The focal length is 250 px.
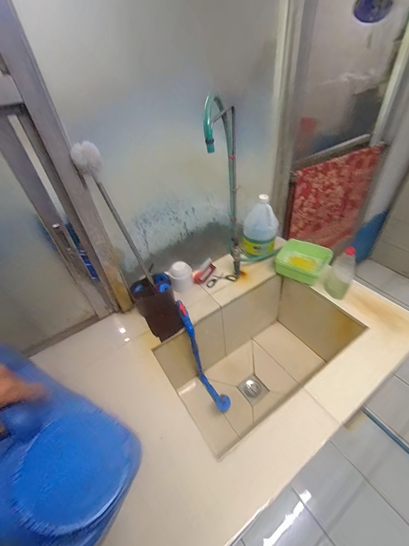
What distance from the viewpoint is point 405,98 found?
4.600ft

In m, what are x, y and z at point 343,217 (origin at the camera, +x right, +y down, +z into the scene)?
(0.942, -0.376, 1.707)

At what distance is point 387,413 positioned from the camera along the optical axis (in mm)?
1377

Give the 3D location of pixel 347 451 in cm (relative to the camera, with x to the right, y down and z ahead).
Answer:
(72.2, 89.8, 127.3)

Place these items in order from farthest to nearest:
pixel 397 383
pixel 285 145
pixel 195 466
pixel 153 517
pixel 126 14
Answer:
pixel 397 383, pixel 285 145, pixel 126 14, pixel 195 466, pixel 153 517

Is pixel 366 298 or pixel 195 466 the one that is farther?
pixel 366 298

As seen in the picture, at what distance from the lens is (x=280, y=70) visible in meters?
0.912

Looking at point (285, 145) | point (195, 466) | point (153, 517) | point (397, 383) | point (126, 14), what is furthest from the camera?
point (397, 383)

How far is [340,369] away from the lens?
30.82 inches

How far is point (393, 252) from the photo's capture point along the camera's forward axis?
6.799 ft

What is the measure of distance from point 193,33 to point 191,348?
52.13 inches

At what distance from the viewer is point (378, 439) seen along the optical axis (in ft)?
4.149

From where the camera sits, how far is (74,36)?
688 mm

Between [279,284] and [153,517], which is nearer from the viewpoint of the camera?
[153,517]

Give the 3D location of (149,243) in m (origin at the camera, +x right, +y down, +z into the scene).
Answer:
(-0.209, -0.113, 0.959)

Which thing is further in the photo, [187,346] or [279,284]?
[279,284]

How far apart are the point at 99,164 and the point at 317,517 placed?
1654mm

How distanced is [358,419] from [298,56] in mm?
1658

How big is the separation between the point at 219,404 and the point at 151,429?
376 millimetres

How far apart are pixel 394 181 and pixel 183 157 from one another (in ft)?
5.812

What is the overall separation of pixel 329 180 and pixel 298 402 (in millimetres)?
1141

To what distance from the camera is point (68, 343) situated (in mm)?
938

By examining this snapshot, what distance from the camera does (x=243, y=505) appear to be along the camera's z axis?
574mm
